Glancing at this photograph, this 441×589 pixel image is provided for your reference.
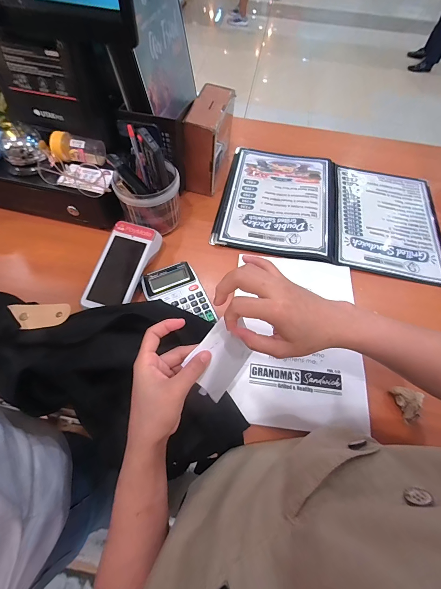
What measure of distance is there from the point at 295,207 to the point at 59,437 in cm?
60.6

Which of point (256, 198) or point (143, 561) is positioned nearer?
point (143, 561)

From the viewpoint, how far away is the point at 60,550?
1.362 feet

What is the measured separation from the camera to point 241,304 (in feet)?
0.85

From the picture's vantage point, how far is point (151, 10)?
0.43 meters

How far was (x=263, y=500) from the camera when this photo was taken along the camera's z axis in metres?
0.24

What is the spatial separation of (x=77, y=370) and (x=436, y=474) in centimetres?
39.4

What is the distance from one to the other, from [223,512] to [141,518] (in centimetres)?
8.3

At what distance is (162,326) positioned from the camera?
317mm

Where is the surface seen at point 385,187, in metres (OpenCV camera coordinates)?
(0.396, -0.256, 0.655)

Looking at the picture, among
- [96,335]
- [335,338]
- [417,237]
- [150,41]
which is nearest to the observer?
[335,338]

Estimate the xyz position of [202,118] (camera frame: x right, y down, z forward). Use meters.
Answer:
(-0.031, -0.318, 0.495)

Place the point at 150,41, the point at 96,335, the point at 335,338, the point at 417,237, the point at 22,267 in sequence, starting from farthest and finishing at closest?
the point at 417,237 > the point at 22,267 > the point at 150,41 > the point at 96,335 > the point at 335,338

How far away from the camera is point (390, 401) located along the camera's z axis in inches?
16.46

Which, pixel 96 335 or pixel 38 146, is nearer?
pixel 96 335

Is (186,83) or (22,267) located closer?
(22,267)

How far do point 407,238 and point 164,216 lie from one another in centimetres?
50.6

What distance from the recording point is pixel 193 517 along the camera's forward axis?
0.866ft

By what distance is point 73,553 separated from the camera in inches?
17.63

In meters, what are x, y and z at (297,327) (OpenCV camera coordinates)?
(0.070, 0.030, 0.253)

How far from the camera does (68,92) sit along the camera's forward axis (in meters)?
0.46

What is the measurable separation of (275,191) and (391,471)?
1.788 ft

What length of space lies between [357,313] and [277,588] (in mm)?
219
